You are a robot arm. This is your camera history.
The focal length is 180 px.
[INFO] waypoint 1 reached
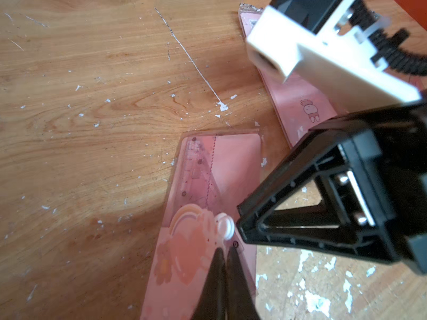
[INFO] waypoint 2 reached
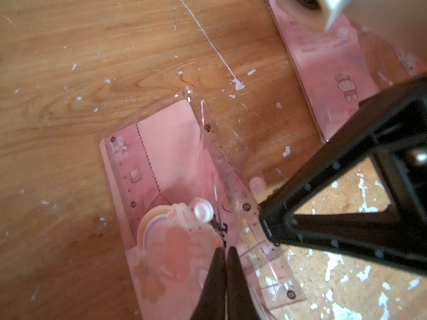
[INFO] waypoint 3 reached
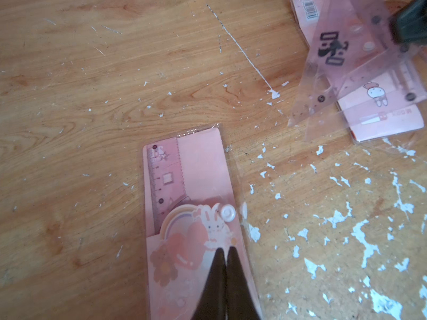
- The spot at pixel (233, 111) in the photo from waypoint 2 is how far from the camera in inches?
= 6.5
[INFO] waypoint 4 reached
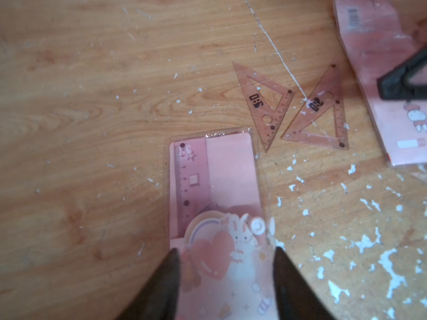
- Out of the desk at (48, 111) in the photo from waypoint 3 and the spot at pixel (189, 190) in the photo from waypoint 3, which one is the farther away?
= desk at (48, 111) in the photo from waypoint 3
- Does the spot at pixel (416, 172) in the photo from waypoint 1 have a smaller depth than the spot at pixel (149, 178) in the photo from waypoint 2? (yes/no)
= yes
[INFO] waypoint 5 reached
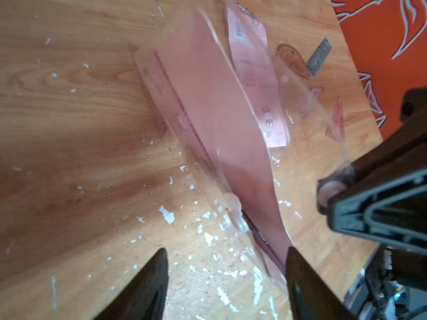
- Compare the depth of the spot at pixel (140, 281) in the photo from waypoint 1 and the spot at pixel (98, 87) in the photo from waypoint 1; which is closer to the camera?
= spot at pixel (140, 281) in the photo from waypoint 1
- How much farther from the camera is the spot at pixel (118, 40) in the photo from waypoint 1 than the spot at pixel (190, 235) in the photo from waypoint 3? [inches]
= 2.6
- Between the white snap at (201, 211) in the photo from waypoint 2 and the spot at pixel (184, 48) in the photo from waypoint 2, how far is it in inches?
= 5.9
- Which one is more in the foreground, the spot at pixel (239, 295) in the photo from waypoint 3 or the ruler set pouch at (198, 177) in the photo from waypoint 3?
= spot at pixel (239, 295) in the photo from waypoint 3
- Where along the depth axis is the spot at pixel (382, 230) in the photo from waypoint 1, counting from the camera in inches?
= 3.3
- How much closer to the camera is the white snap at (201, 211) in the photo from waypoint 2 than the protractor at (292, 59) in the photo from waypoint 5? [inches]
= 8.9
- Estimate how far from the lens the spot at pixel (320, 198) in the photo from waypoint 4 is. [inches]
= 6.2
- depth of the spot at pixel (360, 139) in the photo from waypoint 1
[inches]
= 3.2
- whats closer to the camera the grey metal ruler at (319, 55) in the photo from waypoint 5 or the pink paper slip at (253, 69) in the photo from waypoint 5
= pink paper slip
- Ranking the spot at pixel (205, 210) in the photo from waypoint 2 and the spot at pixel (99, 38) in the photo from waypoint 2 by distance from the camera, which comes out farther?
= spot at pixel (99, 38) in the photo from waypoint 2
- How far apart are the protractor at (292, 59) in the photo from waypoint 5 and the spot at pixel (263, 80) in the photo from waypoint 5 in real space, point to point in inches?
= 4.9
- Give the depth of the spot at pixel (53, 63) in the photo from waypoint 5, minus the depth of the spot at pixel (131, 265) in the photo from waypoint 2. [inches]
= 1.6
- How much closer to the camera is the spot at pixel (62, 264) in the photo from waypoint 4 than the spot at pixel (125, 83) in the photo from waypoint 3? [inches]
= 2.5
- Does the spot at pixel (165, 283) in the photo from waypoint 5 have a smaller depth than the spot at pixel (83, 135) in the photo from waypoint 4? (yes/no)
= yes
